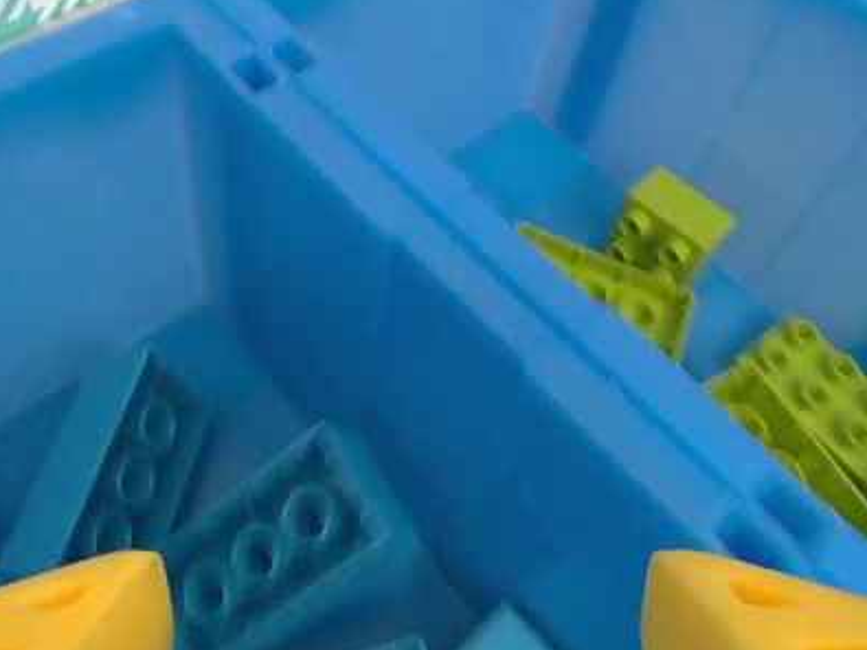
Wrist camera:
The blue tray at pixel (567, 18) appears at a camera distance of 30.4 centimeters.
The side-to-side move that centers the gripper on the blue tray at pixel (567, 18) is 5.9 centimeters right.
The gripper's remaining advance to be level with the green brick at pixel (659, 304) is 18.1 centimeters.
